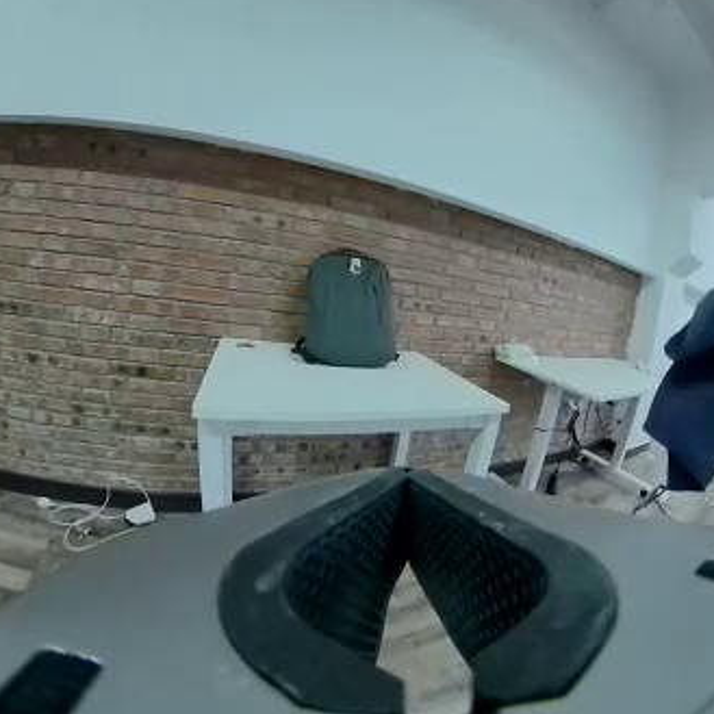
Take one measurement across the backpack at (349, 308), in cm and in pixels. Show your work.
Actual size: about 28.5 cm
Endpoints: (309, 308), (393, 308)
Size in the image = 393 - 309 = 84 px
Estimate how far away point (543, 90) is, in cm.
138.0
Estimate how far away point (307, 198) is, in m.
1.162
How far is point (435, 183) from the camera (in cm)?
121.6
